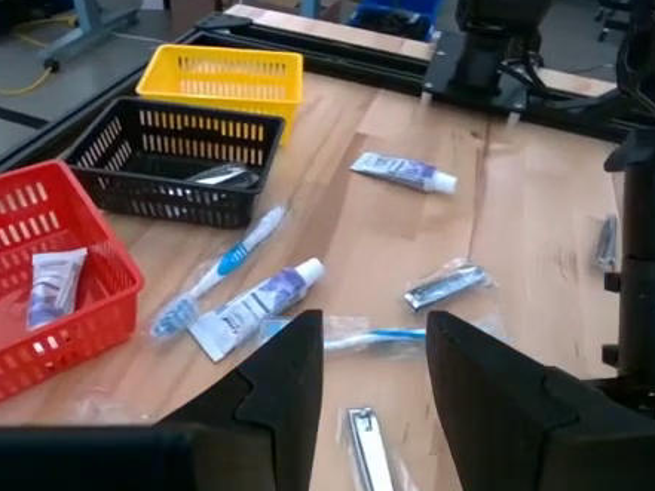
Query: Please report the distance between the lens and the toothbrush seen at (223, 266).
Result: about 35.5 cm
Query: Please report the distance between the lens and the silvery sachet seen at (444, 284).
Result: about 36.4 cm
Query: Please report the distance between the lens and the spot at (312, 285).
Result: about 36.3 cm
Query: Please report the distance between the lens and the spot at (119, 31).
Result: about 269.0 cm
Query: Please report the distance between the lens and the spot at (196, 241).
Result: about 38.6 cm
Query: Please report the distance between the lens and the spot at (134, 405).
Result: about 28.3 cm
